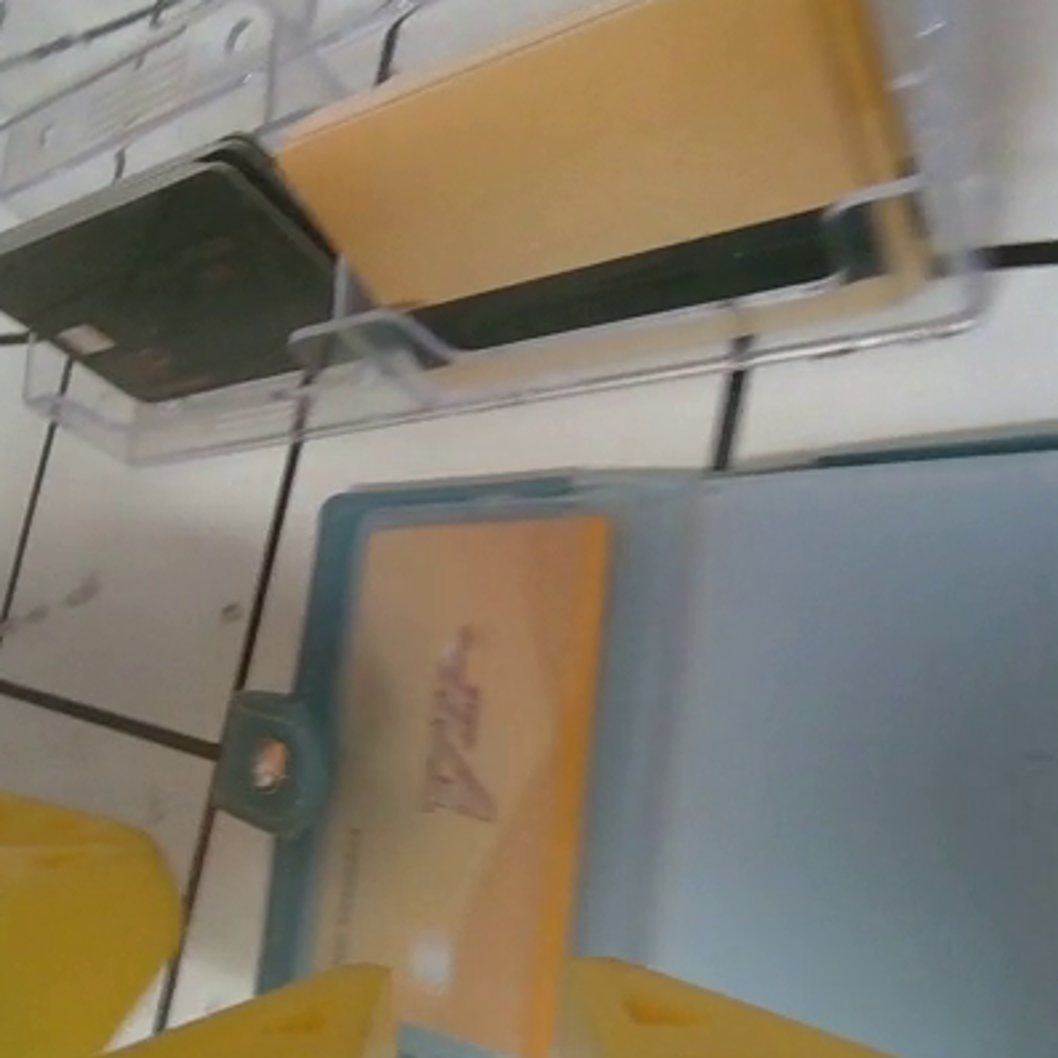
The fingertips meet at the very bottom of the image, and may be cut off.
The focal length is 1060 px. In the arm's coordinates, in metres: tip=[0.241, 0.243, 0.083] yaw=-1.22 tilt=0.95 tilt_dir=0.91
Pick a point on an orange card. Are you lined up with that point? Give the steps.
Orange card: at (590, 137)
Going straight down, the gripper lands at: (747, 989)
Gap right in the image ≈ 0.003 m
Gap up in the image ≈ 0.113 m
Image right, in the arm's axes = (cos(yaw), sin(yaw)) = (cos(-1.22), sin(-1.22)) = (0.344, -0.939)
Image up, in the arm's axes = (-sin(yaw), cos(yaw)) = (0.939, 0.344)
Move = gap right · image right + gap up · image up = 0.003 · (0.344, -0.939) + 0.113 · (0.939, 0.344) = (0.107, 0.036) m
Goal = tip + move = (0.241, 0.243) + (0.107, 0.036) = (0.348, 0.279) m
Length of the move = √(0.107² + 0.036²) = 0.113 m
Lined up (within 0.02 m)? 0.113 ≥ 0.02, so no
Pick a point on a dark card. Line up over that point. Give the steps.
Dark card: at (150, 273)
Going straight down, the gripper lands at: (747, 989)
Gap right in the image ≈ -0.092 m
Gap up in the image ≈ 0.130 m
Image right, in the arm's axes = (cos(yaw), sin(yaw)) = (cos(-1.22), sin(-1.22)) = (0.344, -0.939)
Image up, in the arm's axes = (-sin(yaw), cos(yaw)) = (0.939, 0.344)
Move = gap right · image right + gap up · image up = -0.092 · (0.344, -0.939) + 0.130 · (0.939, 0.344) = (0.090, 0.131) m
Goal = tip + move = (0.241, 0.243) + (0.090, 0.131) = (0.331, 0.374) m
Length of the move = √(0.090² + 0.131²) = 0.159 m
Lined up before the move (within 0.02 m)? 0.159 ≥ 0.02, so no
